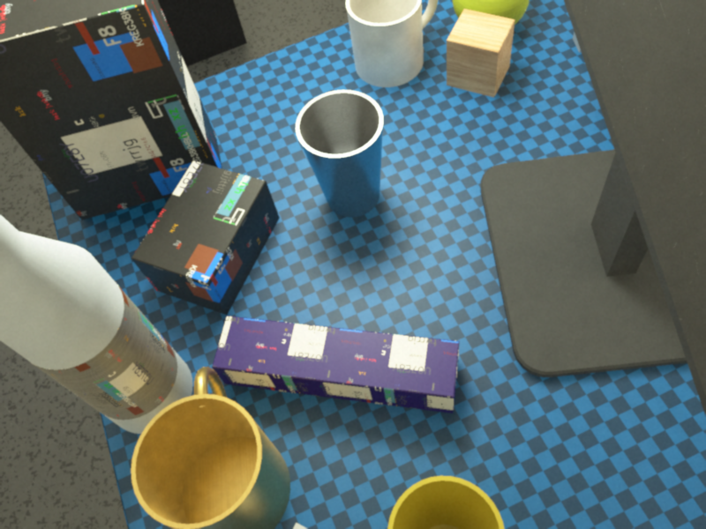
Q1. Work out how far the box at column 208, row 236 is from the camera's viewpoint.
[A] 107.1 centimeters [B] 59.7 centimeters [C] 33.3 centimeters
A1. [B] 59.7 centimeters

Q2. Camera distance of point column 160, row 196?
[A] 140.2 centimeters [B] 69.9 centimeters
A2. [B] 69.9 centimeters

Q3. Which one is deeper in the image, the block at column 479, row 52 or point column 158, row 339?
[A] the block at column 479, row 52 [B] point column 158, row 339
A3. [A] the block at column 479, row 52

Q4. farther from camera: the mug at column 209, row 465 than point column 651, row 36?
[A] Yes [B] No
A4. [A] Yes

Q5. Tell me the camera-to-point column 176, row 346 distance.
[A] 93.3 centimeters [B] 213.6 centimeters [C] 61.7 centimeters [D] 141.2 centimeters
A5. [C] 61.7 centimeters

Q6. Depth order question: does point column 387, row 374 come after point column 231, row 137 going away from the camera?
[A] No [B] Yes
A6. [A] No

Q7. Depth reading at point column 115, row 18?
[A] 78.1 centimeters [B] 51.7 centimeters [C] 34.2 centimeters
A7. [B] 51.7 centimeters

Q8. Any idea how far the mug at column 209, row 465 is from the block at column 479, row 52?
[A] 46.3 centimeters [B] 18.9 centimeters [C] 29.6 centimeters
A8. [A] 46.3 centimeters

